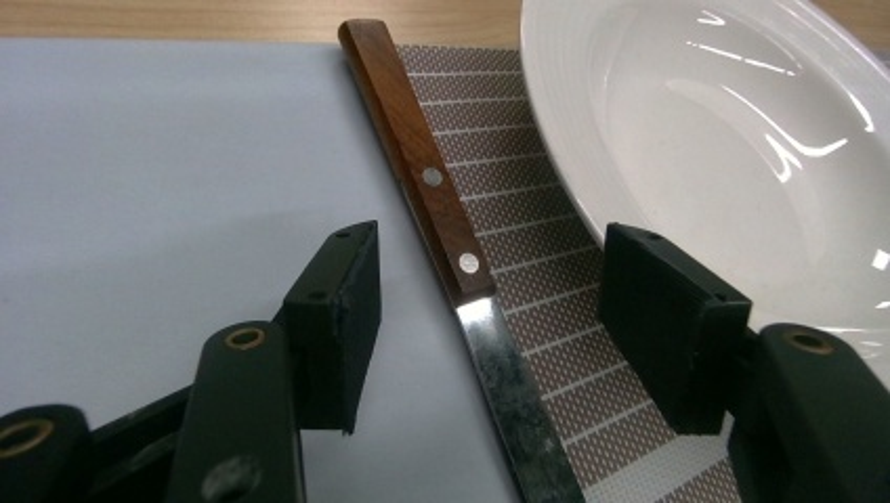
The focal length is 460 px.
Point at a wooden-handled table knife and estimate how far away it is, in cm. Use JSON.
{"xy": [532, 447], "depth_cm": 11.6}
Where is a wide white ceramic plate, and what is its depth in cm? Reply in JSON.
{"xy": [712, 99], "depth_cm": 20.4}
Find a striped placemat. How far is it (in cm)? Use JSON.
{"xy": [639, 464], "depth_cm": 12.8}
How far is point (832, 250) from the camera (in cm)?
18.4
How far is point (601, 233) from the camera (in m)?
0.096
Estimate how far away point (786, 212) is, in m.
0.188
